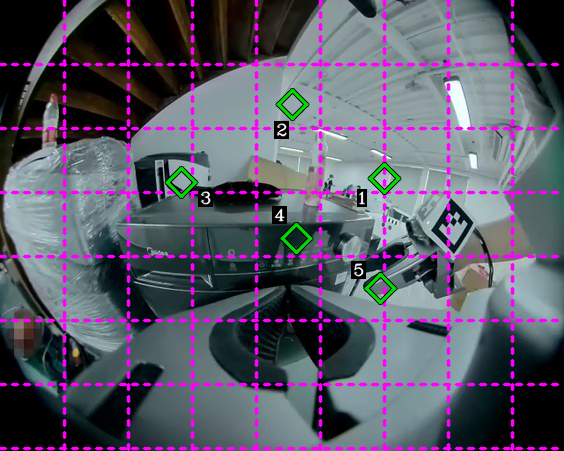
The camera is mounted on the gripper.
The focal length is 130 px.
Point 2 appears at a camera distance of 2299mm.
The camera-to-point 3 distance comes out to 831mm.
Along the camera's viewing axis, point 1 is 4892mm out.
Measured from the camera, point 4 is 237mm away.
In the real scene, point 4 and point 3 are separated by 1048mm, point to point.
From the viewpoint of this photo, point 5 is 156mm away.
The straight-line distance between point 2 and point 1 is 5026mm.
